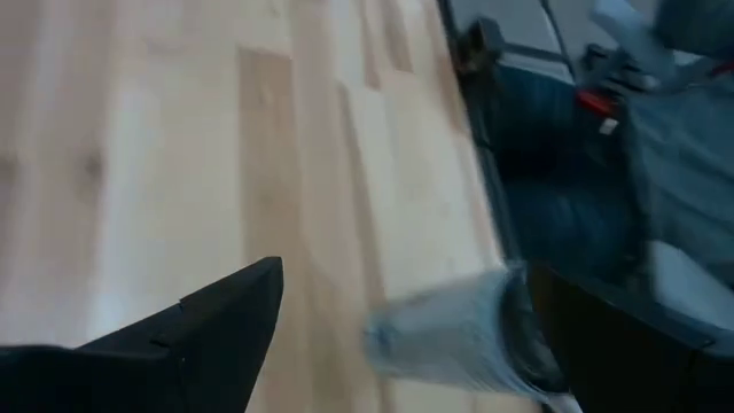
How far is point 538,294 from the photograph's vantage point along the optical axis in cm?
9.8

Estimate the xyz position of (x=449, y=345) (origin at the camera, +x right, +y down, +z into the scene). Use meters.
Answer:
(0.037, 0.064, 0.174)

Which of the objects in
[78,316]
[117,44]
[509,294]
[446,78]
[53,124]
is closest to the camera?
[509,294]

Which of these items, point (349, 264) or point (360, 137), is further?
point (360, 137)

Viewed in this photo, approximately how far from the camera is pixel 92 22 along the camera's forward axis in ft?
0.914

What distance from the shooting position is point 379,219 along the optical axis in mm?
318

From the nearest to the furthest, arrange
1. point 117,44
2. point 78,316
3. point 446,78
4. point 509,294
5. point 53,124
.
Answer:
point 509,294, point 78,316, point 53,124, point 117,44, point 446,78

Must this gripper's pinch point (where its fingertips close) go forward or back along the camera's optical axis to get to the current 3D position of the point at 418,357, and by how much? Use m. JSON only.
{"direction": "forward", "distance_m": 0.092}

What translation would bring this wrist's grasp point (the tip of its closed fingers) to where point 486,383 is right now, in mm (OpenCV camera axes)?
(40, 55, 48)

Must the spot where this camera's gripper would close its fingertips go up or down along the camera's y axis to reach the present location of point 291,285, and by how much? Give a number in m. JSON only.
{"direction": "down", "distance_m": 0.036}

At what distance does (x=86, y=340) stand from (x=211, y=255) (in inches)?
3.30

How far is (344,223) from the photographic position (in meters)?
0.305

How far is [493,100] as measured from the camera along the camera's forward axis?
0.391 meters

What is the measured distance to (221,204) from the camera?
272 mm

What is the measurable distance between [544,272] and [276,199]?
0.228 meters

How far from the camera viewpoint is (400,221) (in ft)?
1.068

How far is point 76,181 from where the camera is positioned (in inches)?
9.51

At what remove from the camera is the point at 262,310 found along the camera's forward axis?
91 millimetres

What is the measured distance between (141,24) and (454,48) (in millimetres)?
309

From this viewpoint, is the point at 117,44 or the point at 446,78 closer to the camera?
the point at 117,44

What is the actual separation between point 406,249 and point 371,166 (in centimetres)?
7.9

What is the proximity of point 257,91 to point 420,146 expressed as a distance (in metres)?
0.156

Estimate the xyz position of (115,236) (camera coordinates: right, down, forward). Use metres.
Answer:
(-0.166, 0.018, 0.240)

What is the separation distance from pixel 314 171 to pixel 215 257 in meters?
0.103

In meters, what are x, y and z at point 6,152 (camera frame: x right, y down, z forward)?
(-0.230, -0.037, 0.232)

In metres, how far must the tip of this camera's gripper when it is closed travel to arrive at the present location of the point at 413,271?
0.210
